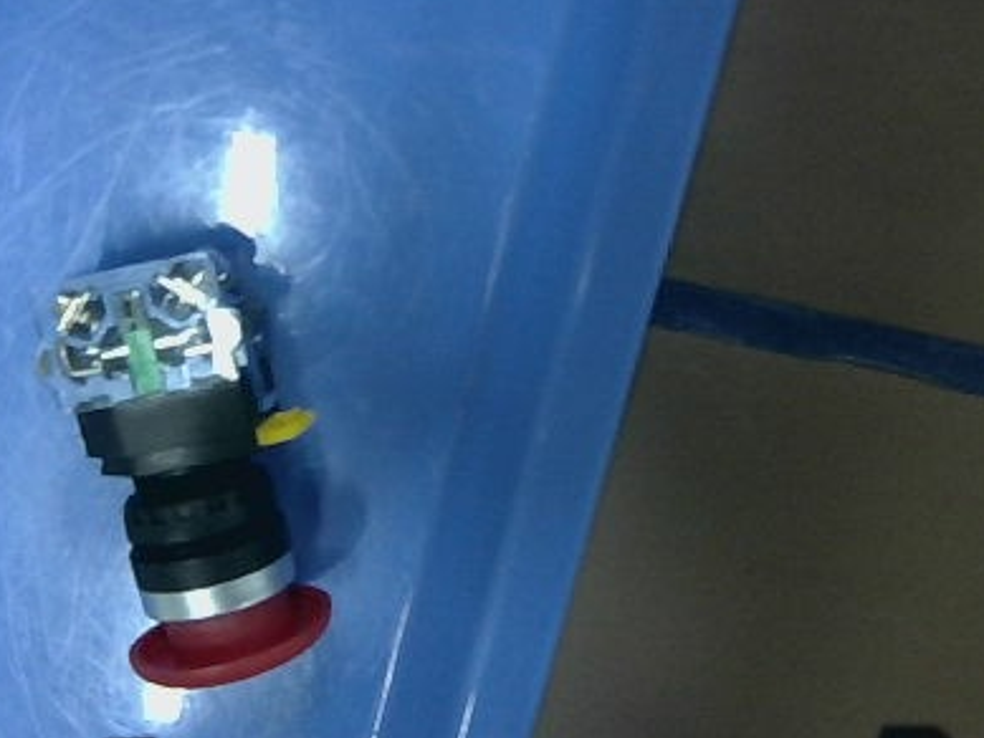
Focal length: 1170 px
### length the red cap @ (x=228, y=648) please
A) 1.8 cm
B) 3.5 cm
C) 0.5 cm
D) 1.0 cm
B

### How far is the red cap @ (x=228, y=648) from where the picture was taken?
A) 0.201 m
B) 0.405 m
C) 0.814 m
A

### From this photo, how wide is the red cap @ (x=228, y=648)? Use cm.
1.1 cm.

